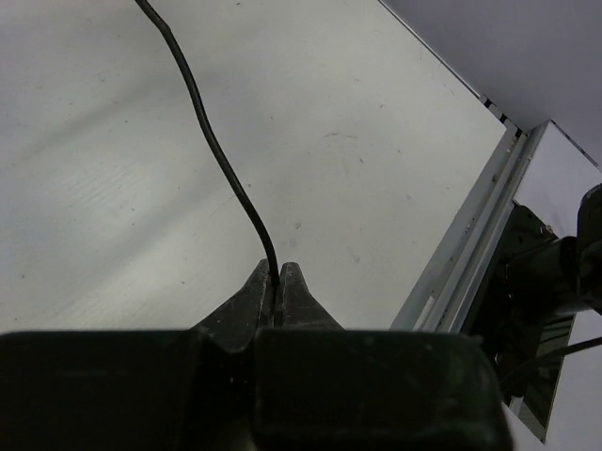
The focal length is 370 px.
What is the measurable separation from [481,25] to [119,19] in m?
0.435

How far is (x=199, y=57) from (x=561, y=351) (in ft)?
1.422

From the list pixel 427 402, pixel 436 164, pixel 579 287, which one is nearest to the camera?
pixel 427 402

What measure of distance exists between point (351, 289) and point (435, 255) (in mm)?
100

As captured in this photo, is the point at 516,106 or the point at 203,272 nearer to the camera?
the point at 203,272

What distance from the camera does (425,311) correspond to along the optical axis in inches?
12.18

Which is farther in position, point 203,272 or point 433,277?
point 433,277

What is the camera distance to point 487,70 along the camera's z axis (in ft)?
1.642

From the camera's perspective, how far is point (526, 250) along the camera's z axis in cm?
34.4

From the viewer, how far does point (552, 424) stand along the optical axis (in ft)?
1.042

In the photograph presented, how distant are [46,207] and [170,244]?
7.6 centimetres

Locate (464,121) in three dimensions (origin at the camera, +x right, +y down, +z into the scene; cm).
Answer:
(20.1, -12.7, 43.3)

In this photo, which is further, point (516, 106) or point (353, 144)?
point (516, 106)

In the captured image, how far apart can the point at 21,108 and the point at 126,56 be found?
0.087 m

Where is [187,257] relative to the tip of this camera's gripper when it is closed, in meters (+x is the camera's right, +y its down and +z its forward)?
(-0.065, 0.002, 0.094)

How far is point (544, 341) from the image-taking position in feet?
1.140

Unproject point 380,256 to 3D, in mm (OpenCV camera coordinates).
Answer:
(72, 23, 306)

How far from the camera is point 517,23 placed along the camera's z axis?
0.456 metres

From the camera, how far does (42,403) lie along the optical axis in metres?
0.031

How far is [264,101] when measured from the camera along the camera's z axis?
32.2 centimetres

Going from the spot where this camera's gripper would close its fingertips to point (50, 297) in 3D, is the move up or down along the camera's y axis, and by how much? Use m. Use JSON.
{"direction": "down", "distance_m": 0.022}

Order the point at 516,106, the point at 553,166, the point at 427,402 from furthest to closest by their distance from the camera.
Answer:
the point at 516,106 > the point at 553,166 > the point at 427,402

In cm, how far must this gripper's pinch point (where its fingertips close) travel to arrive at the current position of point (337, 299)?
13.6

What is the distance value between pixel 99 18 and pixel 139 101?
8.2 centimetres

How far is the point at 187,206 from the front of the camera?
0.258 m

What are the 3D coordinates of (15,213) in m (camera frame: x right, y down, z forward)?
(-0.163, -0.009, 0.214)

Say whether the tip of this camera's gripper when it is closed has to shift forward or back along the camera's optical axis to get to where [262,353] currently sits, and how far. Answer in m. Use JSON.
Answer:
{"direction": "back", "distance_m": 0.113}
